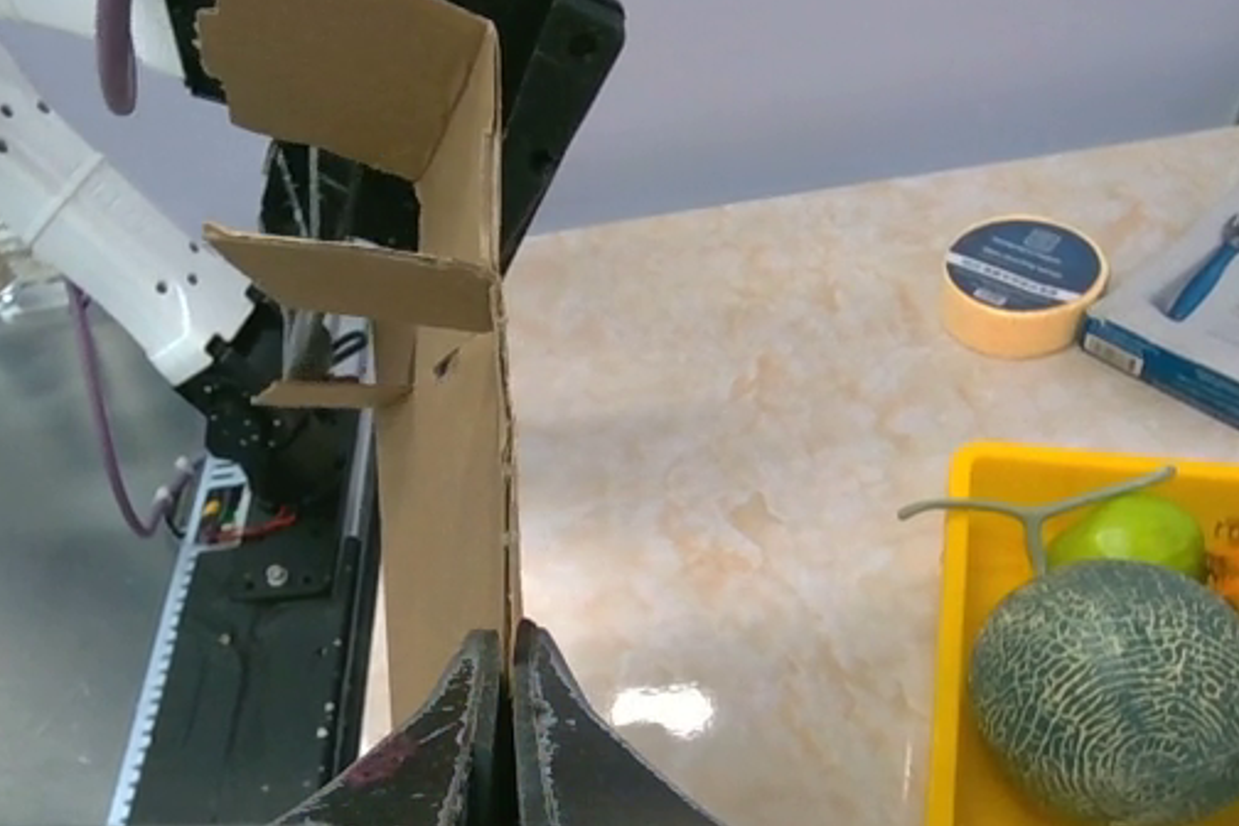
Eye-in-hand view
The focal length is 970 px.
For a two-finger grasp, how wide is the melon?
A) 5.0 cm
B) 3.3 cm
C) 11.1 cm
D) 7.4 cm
C
